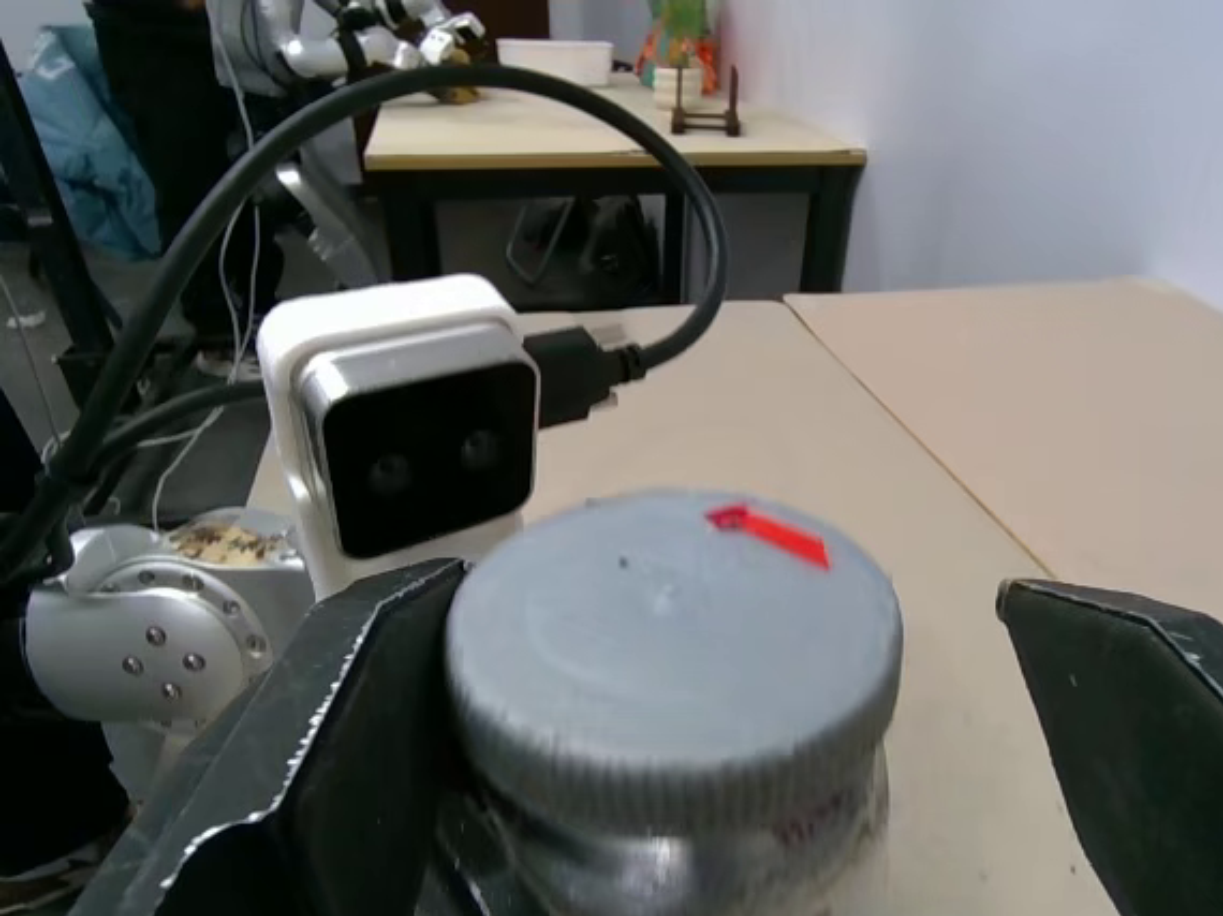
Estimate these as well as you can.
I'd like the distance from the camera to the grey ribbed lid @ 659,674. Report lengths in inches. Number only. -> 3.2
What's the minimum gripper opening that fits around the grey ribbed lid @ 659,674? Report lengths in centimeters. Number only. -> 4.5
